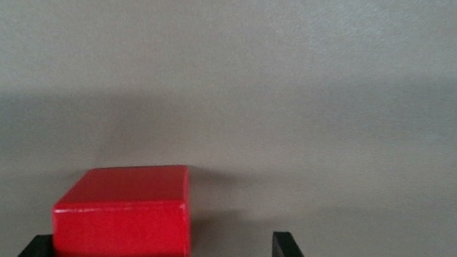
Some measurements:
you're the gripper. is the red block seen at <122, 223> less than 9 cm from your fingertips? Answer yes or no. yes
